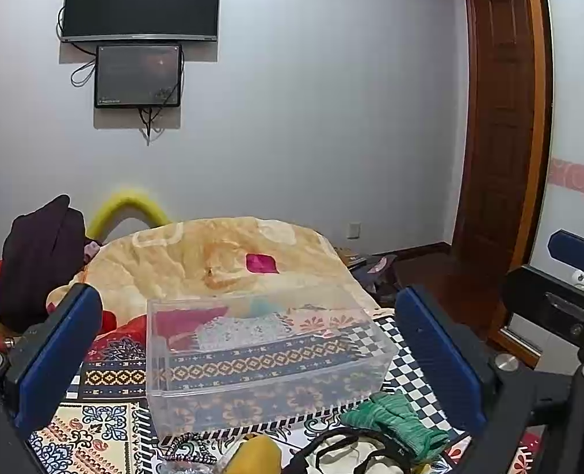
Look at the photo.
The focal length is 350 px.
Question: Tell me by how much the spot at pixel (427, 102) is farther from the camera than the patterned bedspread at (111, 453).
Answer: 1.81 metres, approximately.

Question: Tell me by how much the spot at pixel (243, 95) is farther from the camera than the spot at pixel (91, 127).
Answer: 0.24 metres, approximately.

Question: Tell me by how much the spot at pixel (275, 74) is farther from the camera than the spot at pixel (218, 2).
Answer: 0.29 metres, approximately.

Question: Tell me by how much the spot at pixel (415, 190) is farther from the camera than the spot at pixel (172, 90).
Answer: 0.86 metres, approximately.

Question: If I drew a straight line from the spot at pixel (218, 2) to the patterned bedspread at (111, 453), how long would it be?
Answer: Around 1.69 metres, point to point.

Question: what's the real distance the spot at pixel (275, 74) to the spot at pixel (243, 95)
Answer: The distance is about 0.20 metres.

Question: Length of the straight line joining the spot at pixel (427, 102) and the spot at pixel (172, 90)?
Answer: Approximately 1.60 metres.

